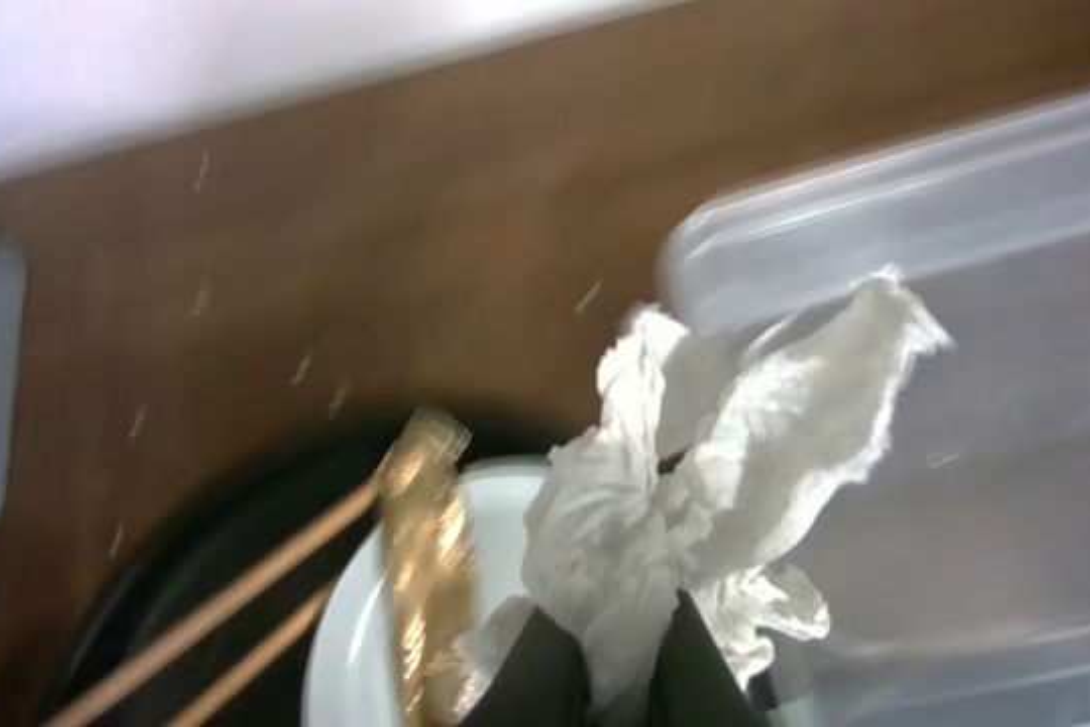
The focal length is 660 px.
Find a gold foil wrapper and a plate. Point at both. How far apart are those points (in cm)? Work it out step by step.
Gold foil wrapper: pixel (420, 497), depth: about 28.2 cm
Plate: pixel (348, 697), depth: about 28.3 cm
Offset in the image plane: about 9.3 cm
Depth offset = 28.3 - 28.2 = 0.1 cm
Straight-line distance = sqrt(offset in the image plane^2 + depth offset^2) = sqrt(9.3^2 + 0.1^2) = 9.3 cm
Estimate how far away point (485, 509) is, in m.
0.299
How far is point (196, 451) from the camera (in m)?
0.340
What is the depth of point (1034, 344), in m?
0.281
